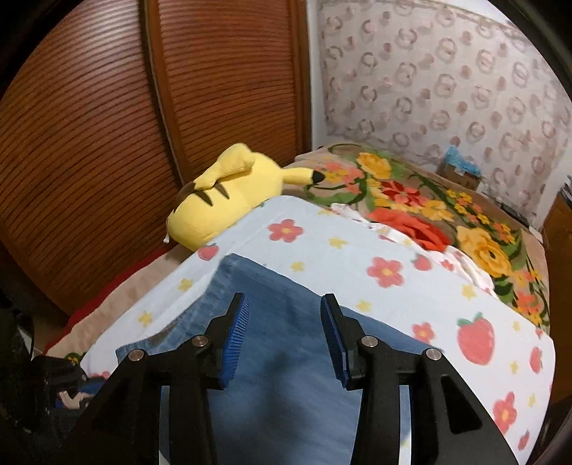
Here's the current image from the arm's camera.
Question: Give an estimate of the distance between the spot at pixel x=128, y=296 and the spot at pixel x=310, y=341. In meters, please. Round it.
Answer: 0.62

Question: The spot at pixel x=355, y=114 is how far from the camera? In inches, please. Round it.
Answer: 69

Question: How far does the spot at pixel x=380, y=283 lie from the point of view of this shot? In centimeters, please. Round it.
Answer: 34

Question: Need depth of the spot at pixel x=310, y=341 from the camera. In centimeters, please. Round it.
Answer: 26

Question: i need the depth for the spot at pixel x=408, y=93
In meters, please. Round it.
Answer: 1.31

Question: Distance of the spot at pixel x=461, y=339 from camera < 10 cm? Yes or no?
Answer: no

